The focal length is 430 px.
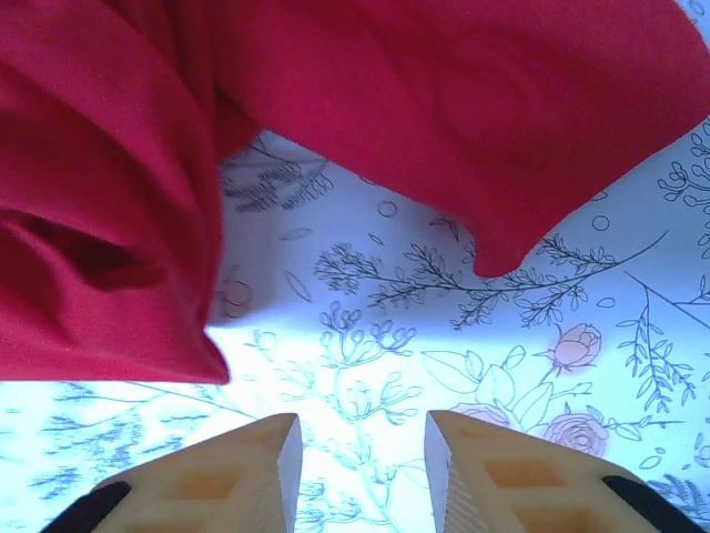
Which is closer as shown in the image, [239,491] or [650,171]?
[239,491]

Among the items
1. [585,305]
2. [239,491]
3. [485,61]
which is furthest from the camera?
[585,305]

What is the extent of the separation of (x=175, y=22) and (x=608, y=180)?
0.149 m

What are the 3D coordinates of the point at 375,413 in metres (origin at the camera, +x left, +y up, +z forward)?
(-0.006, -0.055, 0.163)

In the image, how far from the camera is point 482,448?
72mm

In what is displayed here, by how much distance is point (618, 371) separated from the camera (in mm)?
166

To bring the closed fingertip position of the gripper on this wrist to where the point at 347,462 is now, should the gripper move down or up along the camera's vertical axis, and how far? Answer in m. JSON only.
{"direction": "down", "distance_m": 0.039}

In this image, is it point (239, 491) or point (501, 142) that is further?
point (501, 142)

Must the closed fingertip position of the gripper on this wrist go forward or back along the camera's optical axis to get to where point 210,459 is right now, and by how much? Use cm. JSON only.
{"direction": "back", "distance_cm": 2.2}

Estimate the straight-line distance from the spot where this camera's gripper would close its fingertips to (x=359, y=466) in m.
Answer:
0.083

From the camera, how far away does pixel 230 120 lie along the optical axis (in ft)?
0.463

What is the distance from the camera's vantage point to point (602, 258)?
0.524 feet

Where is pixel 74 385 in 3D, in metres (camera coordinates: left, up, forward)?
(0.102, -0.043, 0.154)

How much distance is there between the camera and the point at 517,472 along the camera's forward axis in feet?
0.233

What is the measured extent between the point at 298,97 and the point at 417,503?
156mm

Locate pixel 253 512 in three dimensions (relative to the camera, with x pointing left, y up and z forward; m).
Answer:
(0.015, -0.036, 0.063)

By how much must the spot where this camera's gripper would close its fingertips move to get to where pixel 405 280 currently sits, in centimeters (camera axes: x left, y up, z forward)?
(-1.6, 3.0, 6.3)

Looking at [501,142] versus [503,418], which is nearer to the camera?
[501,142]

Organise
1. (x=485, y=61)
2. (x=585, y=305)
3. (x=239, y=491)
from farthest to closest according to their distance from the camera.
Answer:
1. (x=585, y=305)
2. (x=485, y=61)
3. (x=239, y=491)

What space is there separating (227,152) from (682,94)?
6.05 inches

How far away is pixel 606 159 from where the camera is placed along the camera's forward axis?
0.148 m

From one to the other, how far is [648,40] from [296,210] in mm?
129

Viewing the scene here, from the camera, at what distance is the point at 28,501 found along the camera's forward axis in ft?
0.524

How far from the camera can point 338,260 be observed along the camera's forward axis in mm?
154

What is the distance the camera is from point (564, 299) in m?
0.161

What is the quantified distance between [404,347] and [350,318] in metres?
0.023

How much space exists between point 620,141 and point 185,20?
144 mm
